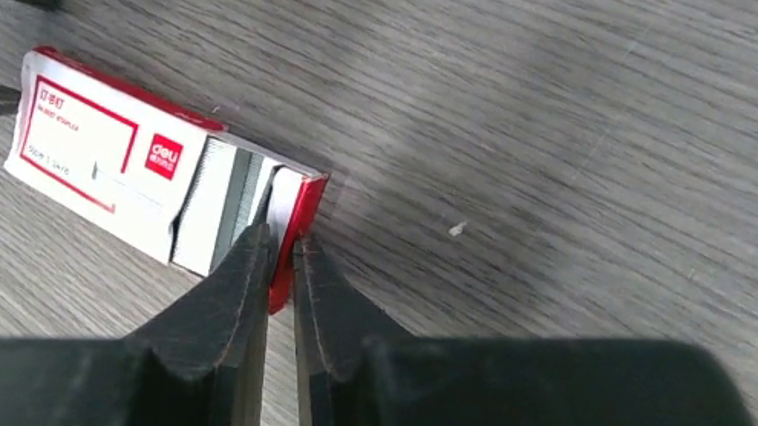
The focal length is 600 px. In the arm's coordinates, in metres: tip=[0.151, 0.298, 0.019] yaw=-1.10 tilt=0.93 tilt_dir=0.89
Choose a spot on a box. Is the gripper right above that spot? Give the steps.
Box: at (150, 169)
Spot straight below the gripper: (278, 244)
Offset right in the image ≈ -0.035 m
Offset up in the image ≈ 0.018 m
Image right, in the arm's axes = (cos(yaw), sin(yaw)) = (cos(-1.10), sin(-1.10)) = (0.454, -0.891)
Image up, in the arm's axes = (-sin(yaw), cos(yaw)) = (0.891, 0.454)
Move = offset right · image right + offset up · image up = -0.035 · (0.454, -0.891) + 0.018 · (0.891, 0.454) = (0.000, 0.039) m
New position = tip + move = (0.151, 0.298) + (0.000, 0.039) = (0.151, 0.337) m
Distance to move = √(0.000² + 0.039²) = 0.039 m
Lined up (within 0.02 m)? 0.039 ≥ 0.02, so no
